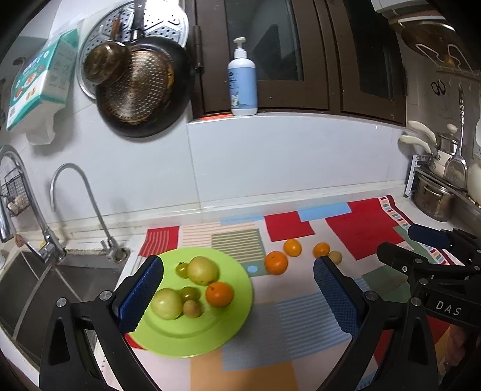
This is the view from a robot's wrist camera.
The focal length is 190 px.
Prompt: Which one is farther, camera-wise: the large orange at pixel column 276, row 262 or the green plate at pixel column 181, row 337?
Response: The large orange lies farther out.

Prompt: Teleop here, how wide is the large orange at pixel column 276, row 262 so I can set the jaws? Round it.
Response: Maybe 4 cm.

